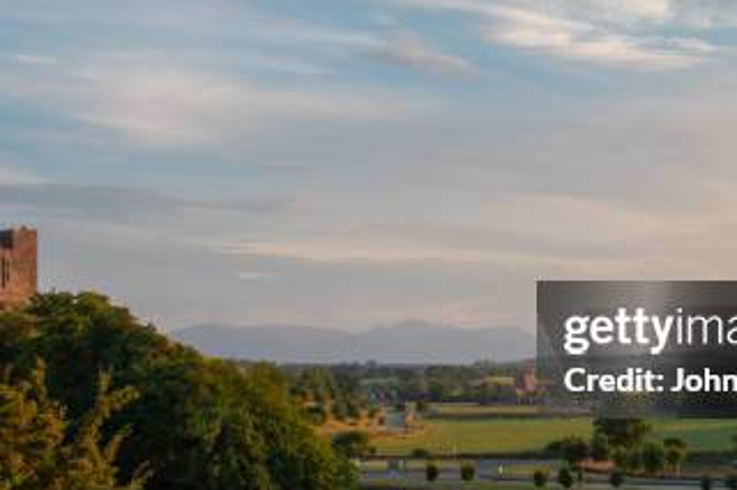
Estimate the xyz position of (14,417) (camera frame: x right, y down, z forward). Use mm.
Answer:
(-6382, 3116, 22569)

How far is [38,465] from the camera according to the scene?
883 inches

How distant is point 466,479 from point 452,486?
11.0 ft

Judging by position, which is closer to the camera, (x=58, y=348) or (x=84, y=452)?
(x=84, y=452)

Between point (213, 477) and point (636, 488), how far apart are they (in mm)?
28044

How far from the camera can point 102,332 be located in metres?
63.7

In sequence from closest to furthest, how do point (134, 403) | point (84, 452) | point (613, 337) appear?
point (84, 452) < point (134, 403) < point (613, 337)

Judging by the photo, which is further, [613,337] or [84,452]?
[613,337]

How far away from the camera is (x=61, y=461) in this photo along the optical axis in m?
23.0

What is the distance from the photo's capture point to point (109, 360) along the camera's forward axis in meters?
61.7

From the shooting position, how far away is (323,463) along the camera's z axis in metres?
58.9

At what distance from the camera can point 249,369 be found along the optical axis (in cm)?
6533

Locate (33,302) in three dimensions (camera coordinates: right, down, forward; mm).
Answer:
(-18782, 3213, 69751)

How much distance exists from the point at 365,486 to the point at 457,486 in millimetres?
5964

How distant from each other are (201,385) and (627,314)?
92.1ft

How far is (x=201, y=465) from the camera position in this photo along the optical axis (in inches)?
2188

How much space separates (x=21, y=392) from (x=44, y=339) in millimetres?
40850

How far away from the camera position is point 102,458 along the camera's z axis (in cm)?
2453

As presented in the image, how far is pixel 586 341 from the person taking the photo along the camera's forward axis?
7010 cm

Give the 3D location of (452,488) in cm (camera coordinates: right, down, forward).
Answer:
(491, 1418, 7185)

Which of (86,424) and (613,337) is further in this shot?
(613,337)

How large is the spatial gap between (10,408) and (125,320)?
140 ft

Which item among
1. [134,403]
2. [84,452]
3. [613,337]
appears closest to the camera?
[84,452]
